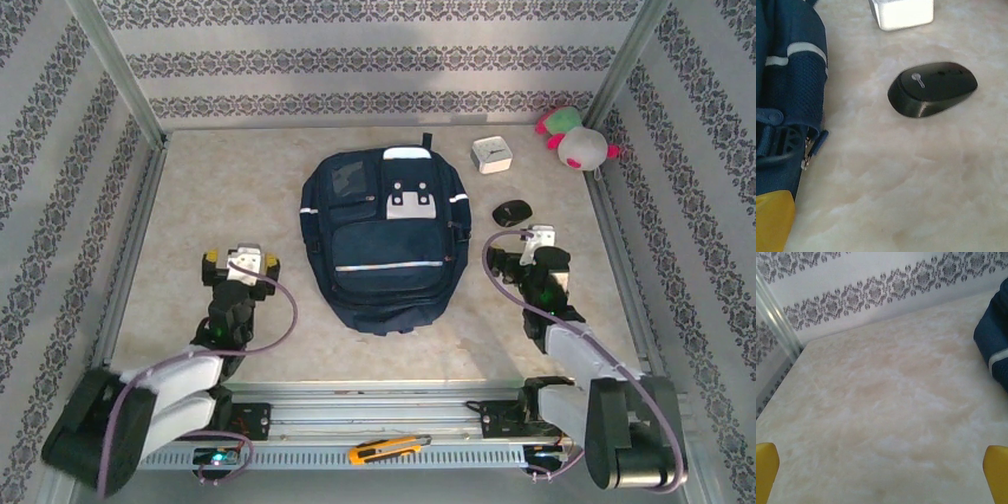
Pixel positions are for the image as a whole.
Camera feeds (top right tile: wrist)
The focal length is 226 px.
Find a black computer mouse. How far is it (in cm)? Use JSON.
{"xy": [932, 88], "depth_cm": 22.3}
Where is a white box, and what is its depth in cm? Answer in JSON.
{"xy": [900, 3], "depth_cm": 31.1}
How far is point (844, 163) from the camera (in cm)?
20.8
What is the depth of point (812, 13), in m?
0.260
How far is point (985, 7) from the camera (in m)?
0.365
